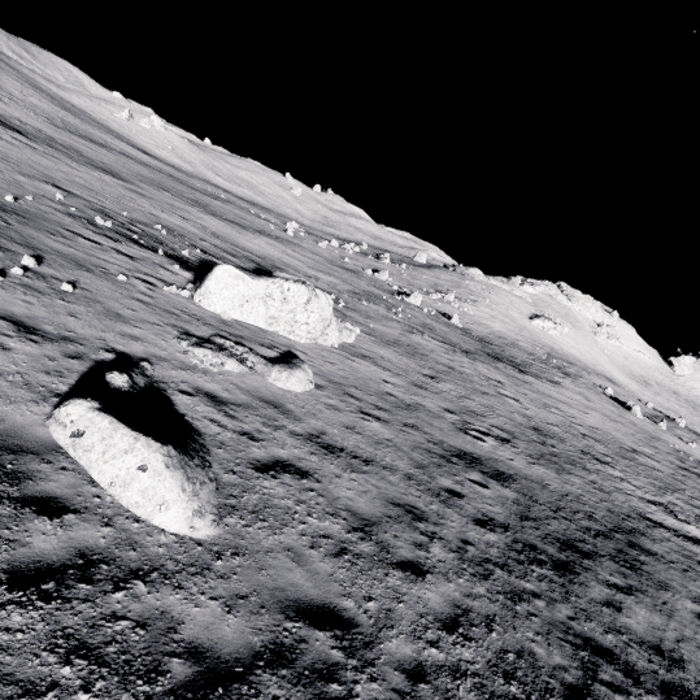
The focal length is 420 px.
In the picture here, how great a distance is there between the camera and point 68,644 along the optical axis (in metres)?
3.80

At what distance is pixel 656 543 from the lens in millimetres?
15313

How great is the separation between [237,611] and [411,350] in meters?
23.1

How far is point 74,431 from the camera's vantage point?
609cm

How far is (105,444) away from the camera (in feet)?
19.5

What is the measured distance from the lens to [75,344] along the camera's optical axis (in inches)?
340

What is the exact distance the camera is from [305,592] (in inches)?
226

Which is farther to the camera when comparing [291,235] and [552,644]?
[291,235]

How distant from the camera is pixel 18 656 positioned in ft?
11.6

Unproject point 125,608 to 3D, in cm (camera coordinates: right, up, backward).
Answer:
(-248, -285, -436)

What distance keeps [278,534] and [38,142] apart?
115ft

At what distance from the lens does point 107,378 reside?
761cm

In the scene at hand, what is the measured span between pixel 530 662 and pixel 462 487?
207 inches

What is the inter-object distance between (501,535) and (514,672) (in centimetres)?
419

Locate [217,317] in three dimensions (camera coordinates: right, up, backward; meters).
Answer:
(-4.72, 1.13, -14.53)

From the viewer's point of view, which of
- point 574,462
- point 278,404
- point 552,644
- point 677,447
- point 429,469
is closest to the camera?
point 552,644

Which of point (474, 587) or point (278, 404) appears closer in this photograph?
point (474, 587)

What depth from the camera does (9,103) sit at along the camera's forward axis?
38.3m

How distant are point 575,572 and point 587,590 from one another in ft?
1.87

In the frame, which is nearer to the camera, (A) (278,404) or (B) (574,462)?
(A) (278,404)

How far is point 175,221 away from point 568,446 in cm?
2730

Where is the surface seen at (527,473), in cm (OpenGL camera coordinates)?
(668, -469, -1590)

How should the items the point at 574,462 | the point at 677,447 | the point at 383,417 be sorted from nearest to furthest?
the point at 383,417 < the point at 574,462 < the point at 677,447
